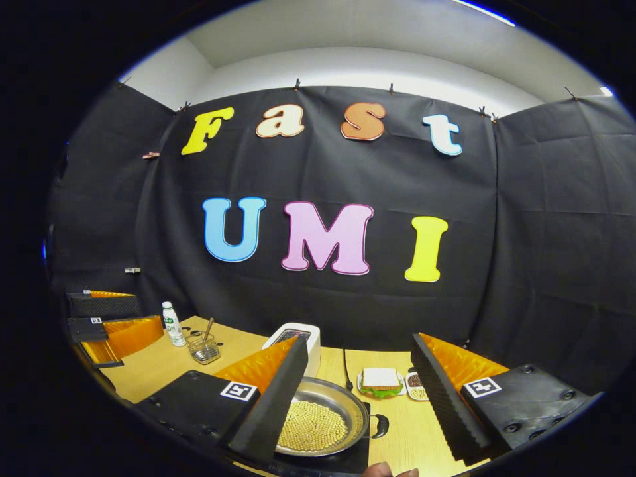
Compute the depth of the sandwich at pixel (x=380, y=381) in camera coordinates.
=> 42.8 centimetres
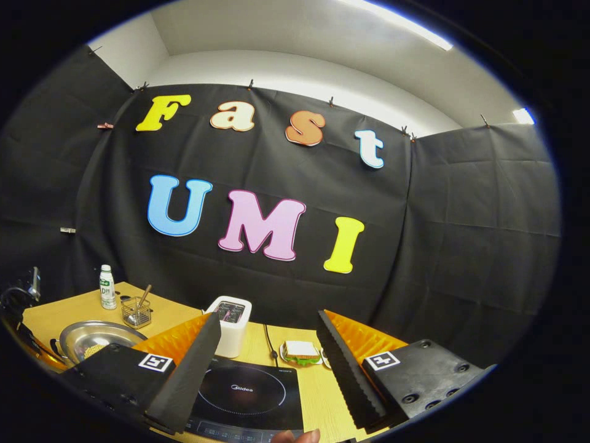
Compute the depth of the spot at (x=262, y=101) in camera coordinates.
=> 94.6 centimetres
